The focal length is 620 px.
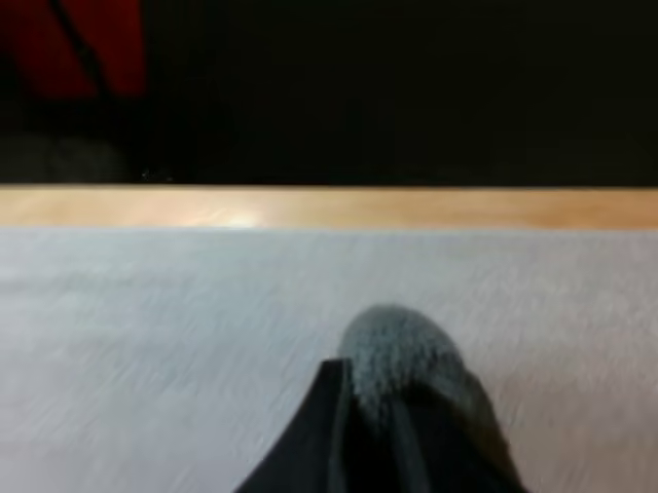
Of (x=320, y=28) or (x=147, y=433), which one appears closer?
(x=147, y=433)

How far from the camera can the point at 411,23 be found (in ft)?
2.423

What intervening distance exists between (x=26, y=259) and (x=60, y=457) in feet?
0.684

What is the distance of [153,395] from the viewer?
48.4 cm

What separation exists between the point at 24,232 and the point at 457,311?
42.1 centimetres

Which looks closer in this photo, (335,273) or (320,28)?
(335,273)

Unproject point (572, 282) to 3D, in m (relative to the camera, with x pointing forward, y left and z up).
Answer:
(0.479, -0.179, -0.021)

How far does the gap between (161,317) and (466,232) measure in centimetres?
26.5

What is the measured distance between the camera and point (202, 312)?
0.522 m

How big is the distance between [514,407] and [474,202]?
0.189 m

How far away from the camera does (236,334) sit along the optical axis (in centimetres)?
50.3

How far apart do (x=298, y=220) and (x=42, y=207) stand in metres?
0.264

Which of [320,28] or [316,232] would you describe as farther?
[320,28]

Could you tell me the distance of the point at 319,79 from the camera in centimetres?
81.2

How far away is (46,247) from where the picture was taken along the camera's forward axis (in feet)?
1.955

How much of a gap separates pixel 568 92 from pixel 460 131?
134 millimetres

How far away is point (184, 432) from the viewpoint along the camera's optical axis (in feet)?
1.514

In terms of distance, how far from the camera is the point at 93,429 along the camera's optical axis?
479 mm

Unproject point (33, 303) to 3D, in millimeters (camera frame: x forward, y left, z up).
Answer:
(561, 269, -42)

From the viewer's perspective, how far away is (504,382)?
440mm

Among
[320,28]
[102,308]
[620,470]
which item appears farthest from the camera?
[320,28]

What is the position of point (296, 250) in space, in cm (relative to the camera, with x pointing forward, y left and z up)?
(54.4, 3.5, 0.5)

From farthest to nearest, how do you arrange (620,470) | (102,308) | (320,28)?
(320,28) → (102,308) → (620,470)
